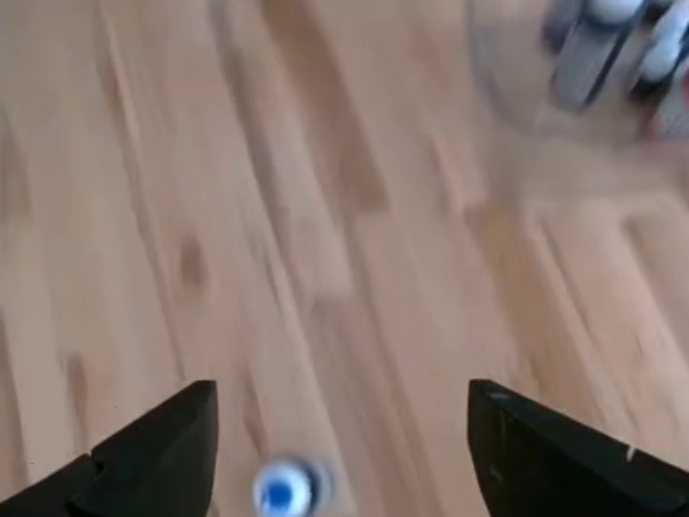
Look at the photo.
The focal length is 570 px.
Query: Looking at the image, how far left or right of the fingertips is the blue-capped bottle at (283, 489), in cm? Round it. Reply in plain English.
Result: Relative to the jaws, the side-to-side position of the blue-capped bottle at (283, 489) is 2 cm to the left.
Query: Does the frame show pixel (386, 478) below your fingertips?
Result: Yes.
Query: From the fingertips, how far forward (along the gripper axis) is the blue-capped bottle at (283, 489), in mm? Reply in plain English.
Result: Only counting the approach direction, the blue-capped bottle at (283, 489) is forward of the fingertip plane by 132 mm.
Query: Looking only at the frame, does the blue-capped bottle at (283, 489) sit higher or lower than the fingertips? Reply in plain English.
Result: The blue-capped bottle at (283, 489) is lower in the frame.
